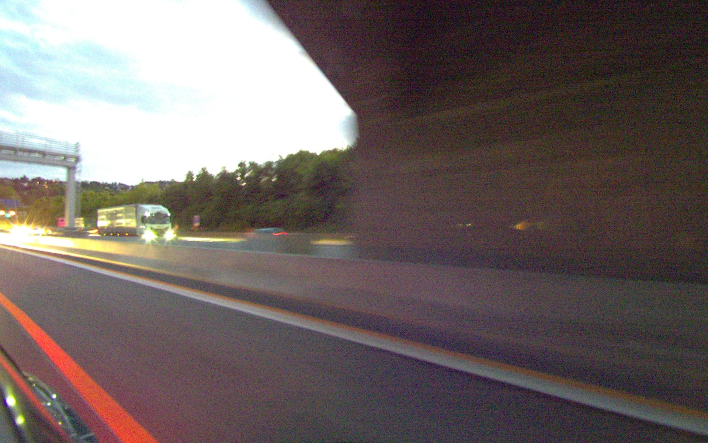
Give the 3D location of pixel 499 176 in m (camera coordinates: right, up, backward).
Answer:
(3.10, 0.87, -7.54)

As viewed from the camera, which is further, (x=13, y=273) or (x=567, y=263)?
(x=13, y=273)

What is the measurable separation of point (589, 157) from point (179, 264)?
1026cm

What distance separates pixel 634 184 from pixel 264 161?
61.8 metres

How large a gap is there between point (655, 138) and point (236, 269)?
8443 mm

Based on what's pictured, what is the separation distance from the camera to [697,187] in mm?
5551

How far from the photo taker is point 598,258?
6288 mm

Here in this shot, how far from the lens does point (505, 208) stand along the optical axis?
7426 mm

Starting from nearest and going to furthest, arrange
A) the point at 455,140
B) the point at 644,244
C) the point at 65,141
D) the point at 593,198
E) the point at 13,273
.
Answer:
the point at 644,244 → the point at 593,198 → the point at 455,140 → the point at 13,273 → the point at 65,141

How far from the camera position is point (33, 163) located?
25.0 metres

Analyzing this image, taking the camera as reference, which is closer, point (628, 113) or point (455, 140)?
point (628, 113)

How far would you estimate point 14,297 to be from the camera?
307 inches

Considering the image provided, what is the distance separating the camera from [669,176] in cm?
577

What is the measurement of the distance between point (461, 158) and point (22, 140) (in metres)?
30.3

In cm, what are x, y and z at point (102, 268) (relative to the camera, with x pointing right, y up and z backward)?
(-858, -162, -1283)

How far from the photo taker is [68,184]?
26483 mm

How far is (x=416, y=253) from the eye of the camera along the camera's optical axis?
341 inches

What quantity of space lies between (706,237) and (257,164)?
201 ft

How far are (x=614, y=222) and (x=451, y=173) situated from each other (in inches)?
125

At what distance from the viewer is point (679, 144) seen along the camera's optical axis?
18.7 ft

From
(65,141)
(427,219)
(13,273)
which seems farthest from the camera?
(65,141)

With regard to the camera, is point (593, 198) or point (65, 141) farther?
point (65, 141)

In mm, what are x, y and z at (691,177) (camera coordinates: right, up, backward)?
(5212, 625, -5586)
